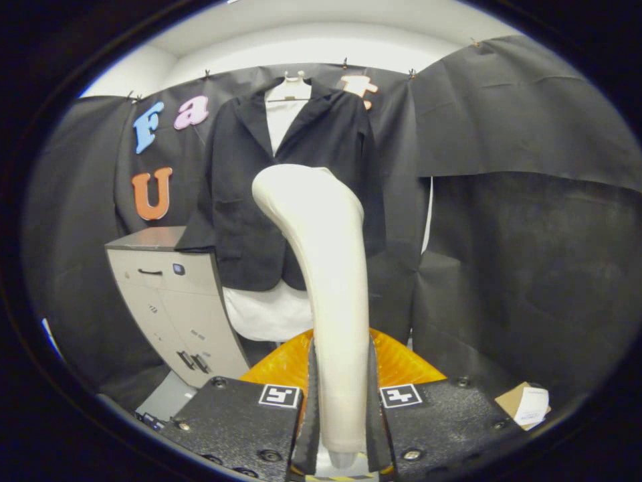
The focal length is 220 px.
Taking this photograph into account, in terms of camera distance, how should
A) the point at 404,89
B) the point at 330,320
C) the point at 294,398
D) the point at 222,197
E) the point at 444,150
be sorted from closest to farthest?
the point at 294,398
the point at 330,320
the point at 222,197
the point at 444,150
the point at 404,89

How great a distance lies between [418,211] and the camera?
94.6 cm

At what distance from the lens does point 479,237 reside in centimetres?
60.7

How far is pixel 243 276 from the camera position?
1.580 feet

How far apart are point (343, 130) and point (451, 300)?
84.3 centimetres

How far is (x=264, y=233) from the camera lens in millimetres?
473

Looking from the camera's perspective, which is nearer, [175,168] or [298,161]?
[298,161]

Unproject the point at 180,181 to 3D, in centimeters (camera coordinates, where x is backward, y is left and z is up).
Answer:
(-85.2, 70.5, 33.4)

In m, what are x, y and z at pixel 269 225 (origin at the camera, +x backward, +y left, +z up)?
(-0.471, 0.116, 0.040)

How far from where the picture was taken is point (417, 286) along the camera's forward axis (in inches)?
39.95

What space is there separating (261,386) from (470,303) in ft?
2.835

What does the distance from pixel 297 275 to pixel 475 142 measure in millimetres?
714

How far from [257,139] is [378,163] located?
0.317 m

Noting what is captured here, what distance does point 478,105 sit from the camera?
1.355ft

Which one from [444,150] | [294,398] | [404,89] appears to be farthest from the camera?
[404,89]

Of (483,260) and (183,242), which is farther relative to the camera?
(483,260)

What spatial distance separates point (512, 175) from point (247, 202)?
742 mm

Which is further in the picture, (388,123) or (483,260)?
(388,123)

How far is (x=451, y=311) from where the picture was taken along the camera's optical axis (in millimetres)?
754

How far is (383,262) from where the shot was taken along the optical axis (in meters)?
1.010

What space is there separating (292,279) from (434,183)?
788 millimetres

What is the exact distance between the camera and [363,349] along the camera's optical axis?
0.099 meters

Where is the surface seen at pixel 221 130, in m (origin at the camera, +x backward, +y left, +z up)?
(-0.439, 0.265, 0.320)
